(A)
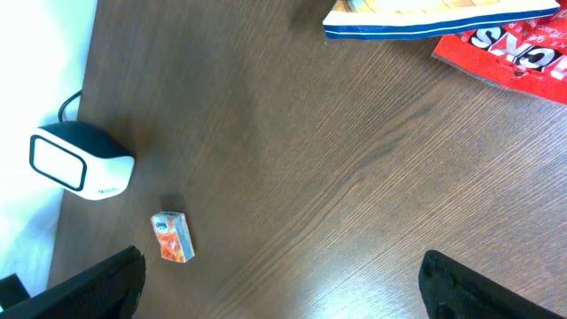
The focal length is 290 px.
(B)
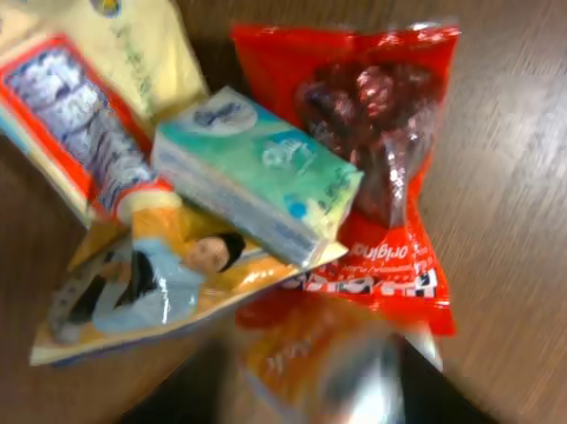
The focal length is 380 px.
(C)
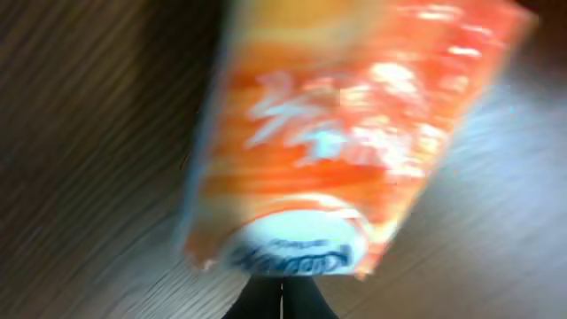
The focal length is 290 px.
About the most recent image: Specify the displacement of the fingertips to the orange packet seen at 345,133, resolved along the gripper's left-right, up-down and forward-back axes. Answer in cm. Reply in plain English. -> For the jaws to reach the orange packet seen at 345,133, they need to travel 1.8 cm to the right, 4.5 cm up and 0.2 cm forward.
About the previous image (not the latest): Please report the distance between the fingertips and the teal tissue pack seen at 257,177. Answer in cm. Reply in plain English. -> The gap between the jaw tips and the teal tissue pack seen at 257,177 is about 5.9 cm.
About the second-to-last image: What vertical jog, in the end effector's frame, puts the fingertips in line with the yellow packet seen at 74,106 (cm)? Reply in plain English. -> The up/down move of the end effector in its own frame that lines it up with the yellow packet seen at 74,106 is 4.9 cm up.
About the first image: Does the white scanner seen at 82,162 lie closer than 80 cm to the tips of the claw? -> yep
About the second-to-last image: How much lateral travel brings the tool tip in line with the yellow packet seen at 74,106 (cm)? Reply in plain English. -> The side offset from the fingertips to the yellow packet seen at 74,106 works out to 8.3 cm to the left.
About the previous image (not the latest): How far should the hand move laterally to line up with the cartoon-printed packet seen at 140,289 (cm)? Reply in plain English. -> In the left-right direction, the cartoon-printed packet seen at 140,289 is displaced from the claw by 5.3 cm to the left.
